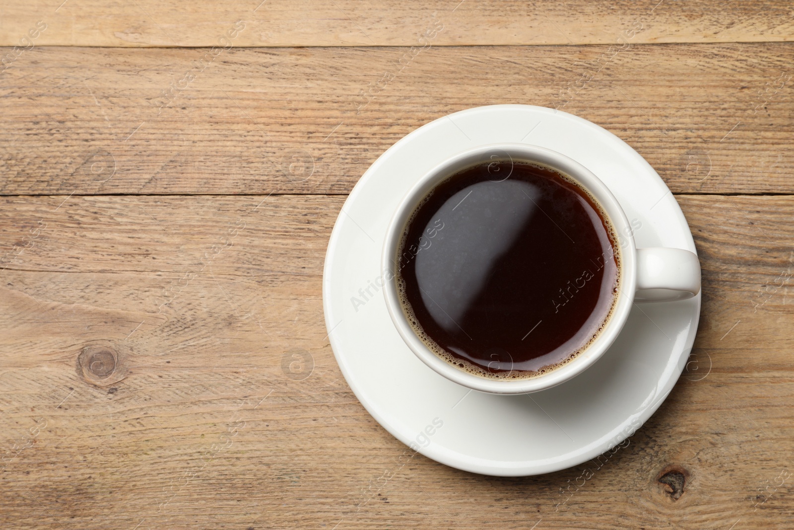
Width-wise, the cup handle comes in at 0.9 in.
Width-wise, the white saucer comes in at 6.0 in.
Width-wise, the white coffee cup comes in at 3.5 in.
The white coffee cup has a depth from the camera of 9.5 in.
